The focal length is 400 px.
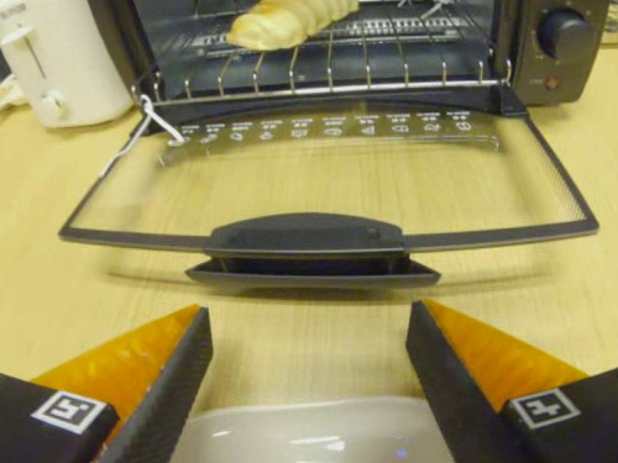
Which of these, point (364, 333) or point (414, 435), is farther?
point (364, 333)

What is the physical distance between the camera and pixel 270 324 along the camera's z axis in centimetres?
18.1

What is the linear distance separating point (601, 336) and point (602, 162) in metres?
0.14

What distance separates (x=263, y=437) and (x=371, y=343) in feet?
0.22

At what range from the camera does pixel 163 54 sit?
0.830 ft

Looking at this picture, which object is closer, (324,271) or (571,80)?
(324,271)

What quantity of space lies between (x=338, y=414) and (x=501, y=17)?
0.856 ft

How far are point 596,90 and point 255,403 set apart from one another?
356 millimetres

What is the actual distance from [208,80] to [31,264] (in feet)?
0.66

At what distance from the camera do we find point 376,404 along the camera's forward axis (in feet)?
0.47

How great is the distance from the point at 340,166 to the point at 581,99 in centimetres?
21.3

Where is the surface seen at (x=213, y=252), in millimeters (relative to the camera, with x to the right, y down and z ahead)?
(-37, 10, 151)

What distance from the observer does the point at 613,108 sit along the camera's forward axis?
0.24 metres

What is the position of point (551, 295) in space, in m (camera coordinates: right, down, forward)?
(0.113, 0.041, 0.161)

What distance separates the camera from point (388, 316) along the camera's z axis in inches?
6.90

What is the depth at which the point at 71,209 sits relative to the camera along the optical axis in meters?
0.25

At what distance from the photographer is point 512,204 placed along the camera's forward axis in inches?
8.00

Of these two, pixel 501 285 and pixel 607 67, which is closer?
pixel 501 285

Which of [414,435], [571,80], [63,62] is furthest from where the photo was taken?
[63,62]

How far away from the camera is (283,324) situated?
180 mm

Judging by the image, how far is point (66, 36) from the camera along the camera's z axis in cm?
23.0

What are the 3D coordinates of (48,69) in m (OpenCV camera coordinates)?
(-0.223, -0.143, 0.255)

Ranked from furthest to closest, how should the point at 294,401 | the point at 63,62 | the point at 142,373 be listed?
1. the point at 63,62
2. the point at 294,401
3. the point at 142,373
